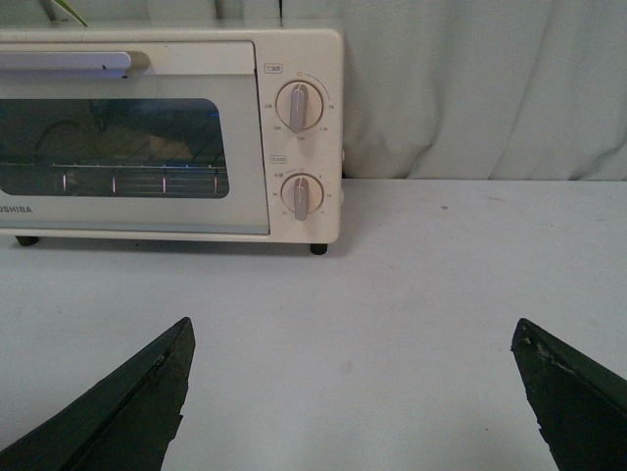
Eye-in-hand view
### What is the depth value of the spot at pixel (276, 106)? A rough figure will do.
Around 12 in.

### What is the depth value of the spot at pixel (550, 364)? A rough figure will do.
Around 3 in.

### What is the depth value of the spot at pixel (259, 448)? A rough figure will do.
Around 9 in.

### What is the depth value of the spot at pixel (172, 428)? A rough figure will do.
Around 3 in.

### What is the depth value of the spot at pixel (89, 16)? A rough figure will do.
Around 18 in.

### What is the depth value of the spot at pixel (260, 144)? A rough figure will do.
Around 12 in.

